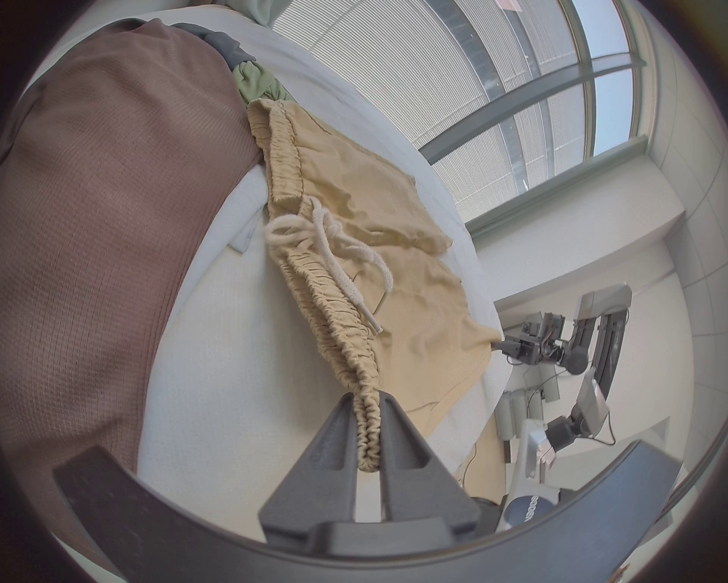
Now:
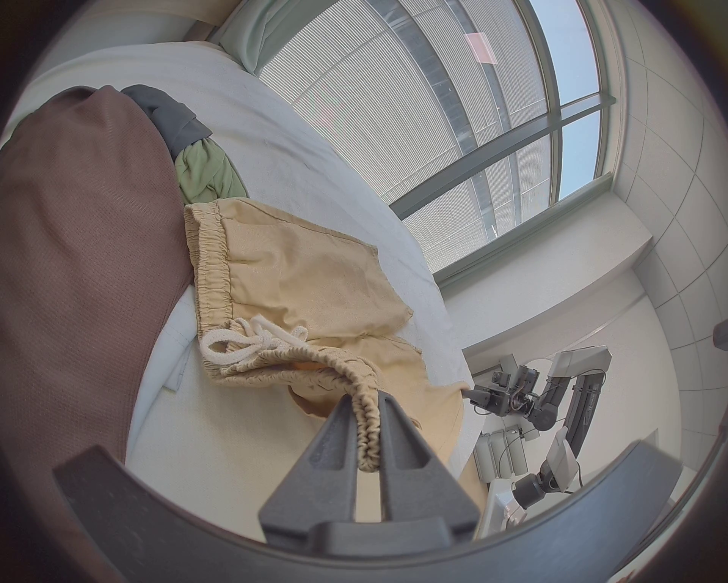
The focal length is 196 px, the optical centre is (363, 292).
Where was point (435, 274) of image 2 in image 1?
[465, 224]
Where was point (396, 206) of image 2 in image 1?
[424, 151]
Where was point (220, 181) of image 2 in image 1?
[277, 90]
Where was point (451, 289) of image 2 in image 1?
[481, 241]
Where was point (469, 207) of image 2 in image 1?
[499, 160]
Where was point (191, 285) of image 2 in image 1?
[260, 162]
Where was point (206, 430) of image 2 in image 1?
[274, 296]
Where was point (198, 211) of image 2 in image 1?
[266, 102]
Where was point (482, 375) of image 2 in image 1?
[512, 330]
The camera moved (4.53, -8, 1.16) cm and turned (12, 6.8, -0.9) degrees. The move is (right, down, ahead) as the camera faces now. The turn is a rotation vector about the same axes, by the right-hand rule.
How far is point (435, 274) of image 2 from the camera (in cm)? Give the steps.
Same point in image 1: (465, 224)
Lens distortion: too large to triangulate
Depth by eye ≈ 207.9 cm
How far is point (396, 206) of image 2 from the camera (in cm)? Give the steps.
Same point in image 1: (424, 151)
Lens distortion: too large to triangulate
Depth by eye ≈ 141.0 cm
